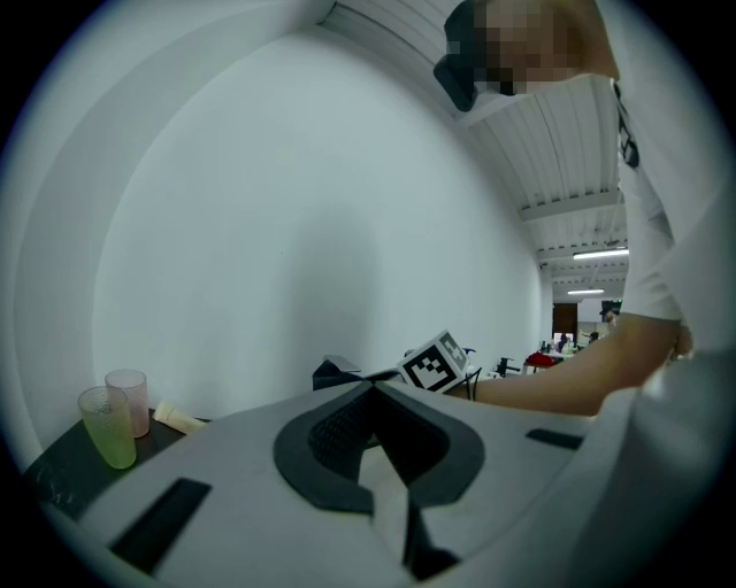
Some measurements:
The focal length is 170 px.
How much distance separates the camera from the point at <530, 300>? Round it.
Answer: about 187 cm
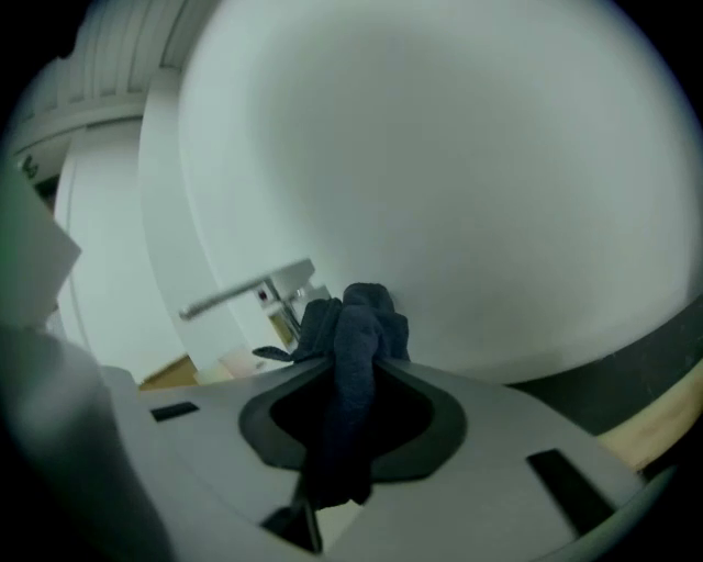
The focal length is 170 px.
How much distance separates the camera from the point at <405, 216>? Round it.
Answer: about 13 cm
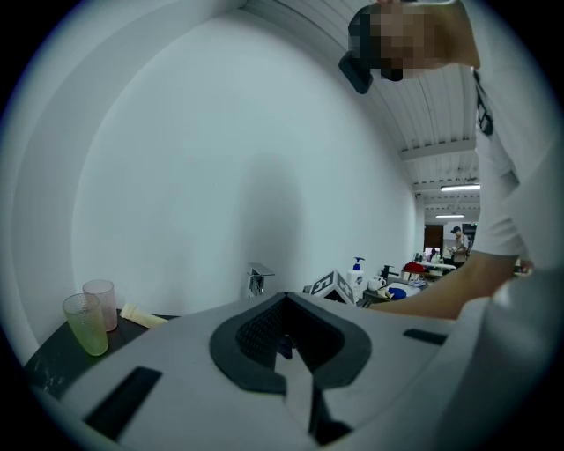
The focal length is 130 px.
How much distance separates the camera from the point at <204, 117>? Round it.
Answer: about 30 cm
